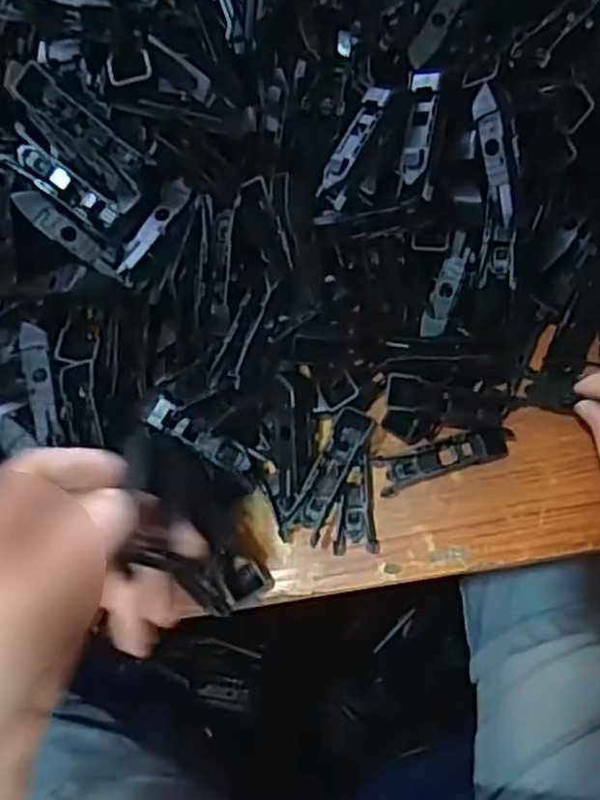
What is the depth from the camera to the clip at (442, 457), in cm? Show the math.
Edge pixels: (385, 473), (514, 436)
Actual size across the line of sight ≈ 6.9 cm
Apparent size = √((514 − 385)² + (473 − 436)²) = 134 px
Focal length ≈ 730 px
Depth = focal length × actual size / apparent size = 730 × 6.9 / 134 = 37.6 cm
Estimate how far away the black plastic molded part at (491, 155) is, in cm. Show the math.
Edge pixels: (481, 86), (511, 222)
Actual size across the line of sight ≈ 6.6 cm
Apparent size = √((511 − 481)² + (222 − 86)²) = 139 px
Depth = focal length × actual size / apparent size = 730 × 6.6 / 139 = 34.7 cm
